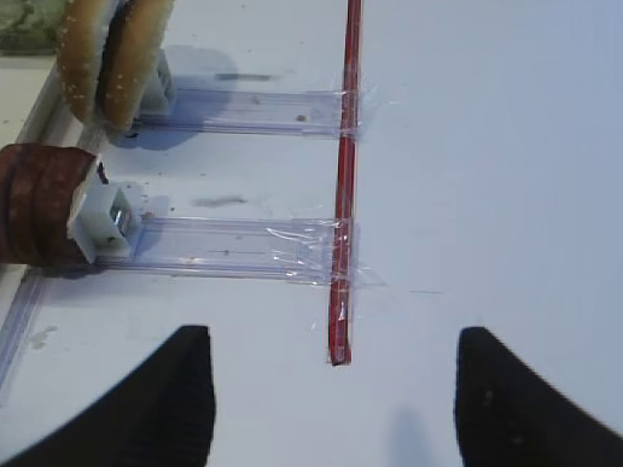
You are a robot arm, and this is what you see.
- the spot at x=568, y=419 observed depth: 0.08 meters
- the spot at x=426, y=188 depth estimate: 0.36 meters
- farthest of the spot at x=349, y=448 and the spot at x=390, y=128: the spot at x=390, y=128
